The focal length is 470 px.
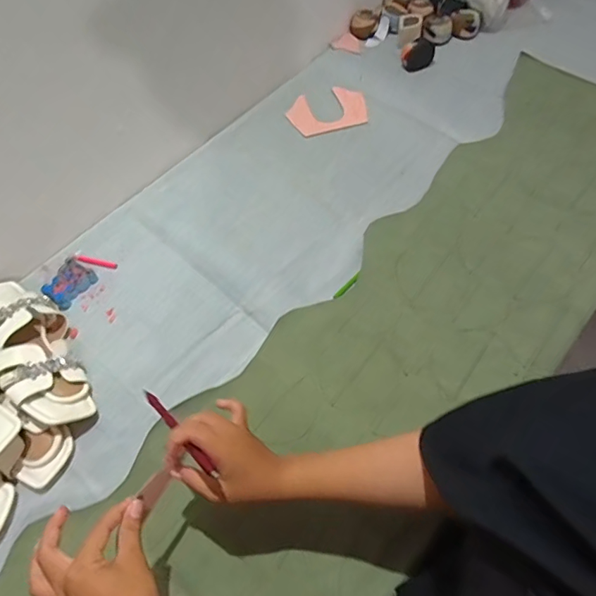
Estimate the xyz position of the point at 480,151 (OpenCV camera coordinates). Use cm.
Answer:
(31.5, -25.2, 81.7)

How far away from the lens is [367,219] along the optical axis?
764mm

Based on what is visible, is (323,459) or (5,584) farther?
(5,584)

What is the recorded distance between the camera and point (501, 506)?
24.6cm

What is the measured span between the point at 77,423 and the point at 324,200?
19.27 inches

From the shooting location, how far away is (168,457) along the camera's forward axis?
19.02 inches

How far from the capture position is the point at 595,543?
0.636ft

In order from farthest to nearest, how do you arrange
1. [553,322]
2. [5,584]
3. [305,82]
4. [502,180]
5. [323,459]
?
[305,82], [502,180], [553,322], [5,584], [323,459]

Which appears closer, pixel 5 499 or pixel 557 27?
pixel 5 499

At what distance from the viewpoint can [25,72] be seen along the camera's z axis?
68.4 centimetres

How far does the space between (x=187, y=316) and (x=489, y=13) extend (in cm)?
87.5

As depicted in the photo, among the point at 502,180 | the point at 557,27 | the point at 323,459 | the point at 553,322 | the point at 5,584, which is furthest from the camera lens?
the point at 557,27

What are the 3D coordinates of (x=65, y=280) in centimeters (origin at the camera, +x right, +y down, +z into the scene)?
(-35.7, -2.8, 72.7)

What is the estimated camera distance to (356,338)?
25.88 inches

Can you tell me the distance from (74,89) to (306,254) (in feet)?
1.407

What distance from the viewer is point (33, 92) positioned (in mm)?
700

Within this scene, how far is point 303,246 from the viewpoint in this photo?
737mm

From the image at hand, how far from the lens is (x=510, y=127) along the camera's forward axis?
0.845 m

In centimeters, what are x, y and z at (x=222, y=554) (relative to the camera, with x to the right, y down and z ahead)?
(-8.4, 28.7, 53.2)

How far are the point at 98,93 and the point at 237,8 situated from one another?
322 millimetres

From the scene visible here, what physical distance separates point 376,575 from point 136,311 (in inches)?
18.67

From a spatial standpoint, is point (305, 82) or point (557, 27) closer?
point (305, 82)

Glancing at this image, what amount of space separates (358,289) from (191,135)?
418mm
